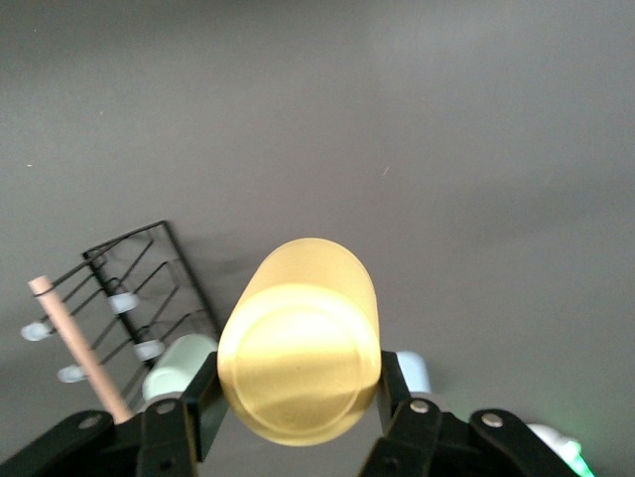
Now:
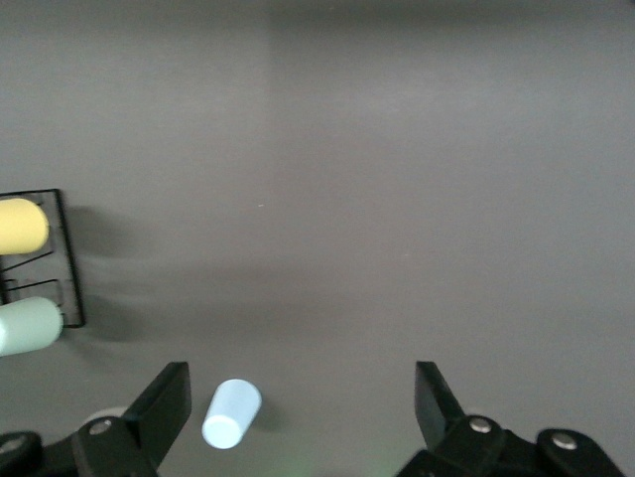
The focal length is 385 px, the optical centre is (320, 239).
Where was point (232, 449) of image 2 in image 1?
hidden
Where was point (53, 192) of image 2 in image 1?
[161, 225]
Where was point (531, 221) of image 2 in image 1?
out of view
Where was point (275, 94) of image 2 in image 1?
[378, 46]
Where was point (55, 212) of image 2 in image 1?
[169, 246]
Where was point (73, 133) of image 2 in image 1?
[166, 155]
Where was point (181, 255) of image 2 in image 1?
hidden
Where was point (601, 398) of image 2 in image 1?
out of view
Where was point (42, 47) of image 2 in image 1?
[108, 71]
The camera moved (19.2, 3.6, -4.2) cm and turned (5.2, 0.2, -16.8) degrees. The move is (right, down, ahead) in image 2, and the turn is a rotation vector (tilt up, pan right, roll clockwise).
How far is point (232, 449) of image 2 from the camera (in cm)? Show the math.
Match in image 1: hidden, so can't triangulate
Depth: about 66.4 cm
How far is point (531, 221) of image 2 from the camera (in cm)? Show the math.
Match in image 1: out of view, so can't triangulate
Depth: about 54.2 cm
